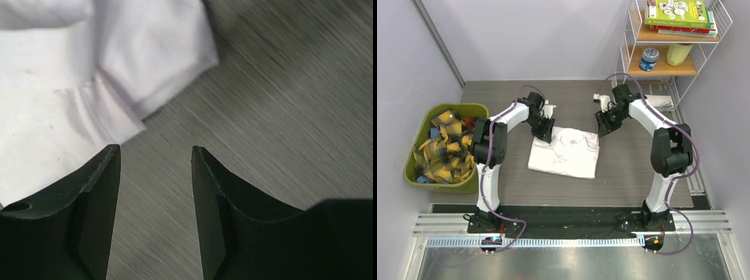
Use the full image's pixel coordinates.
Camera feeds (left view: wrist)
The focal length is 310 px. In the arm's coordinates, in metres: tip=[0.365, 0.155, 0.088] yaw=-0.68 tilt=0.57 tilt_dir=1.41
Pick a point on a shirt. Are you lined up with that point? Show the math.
Shirt: at (23, 43)
Where the gripper would land: (188, 103)
Offset right in the picture ≈ -0.100 m
Offset up in the picture ≈ 0.041 m
Picture right, in the arm's axes = (cos(yaw), sin(yaw)) = (cos(-0.68), sin(-0.68)) = (0.778, -0.629)
Picture up, in the arm's axes = (-sin(yaw), cos(yaw)) = (0.629, 0.778)
Move = offset right × picture right + offset up × picture up = -0.100 × (0.778, -0.629) + 0.041 × (0.629, 0.778) = (-0.052, 0.095) m
Target = tip + move = (0.365, 0.155) + (-0.052, 0.095) = (0.313, 0.250) m
Length of the move = √((-0.052)² + 0.095²) = 0.108 m
Lined up (within 0.02 m)? 0.108 ≥ 0.02, so no
